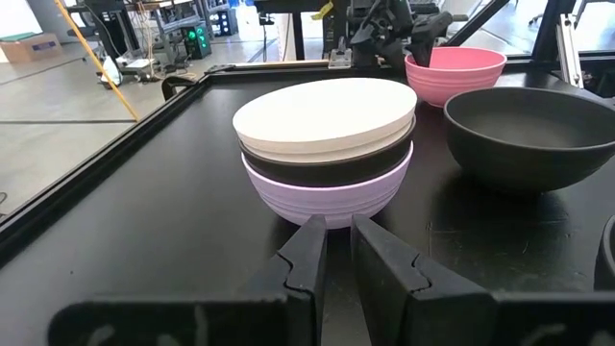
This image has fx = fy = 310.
> What's the distance to the spot at pixel 39,56 from the camera position?
(A) 4884 millimetres
(B) 20812 millimetres
(C) 10082 millimetres
(D) 42962 millimetres
(A) 4884 millimetres
> Kindly provide the distance between the spot at pixel 474,171 and the spot at pixel 376,37.
(A) 329 millimetres
(B) 577 millimetres
(C) 1771 millimetres
(D) 1011 millimetres
(A) 329 millimetres
> What is the distance between the camera and the spot at pixel 431,17?
(A) 473 millimetres
(B) 235 millimetres
(C) 117 millimetres
(D) 58 millimetres
(A) 473 millimetres
> does the spot at pixel 321,73 exceed 1500 millimetres in distance from the camera
(A) No
(B) Yes
(A) No
> What's the distance between the spot at pixel 72,86 and the spot at pixel 321,73?
(A) 12786 millimetres
(B) 2831 millimetres
(C) 7735 millimetres
(D) 4679 millimetres
(D) 4679 millimetres
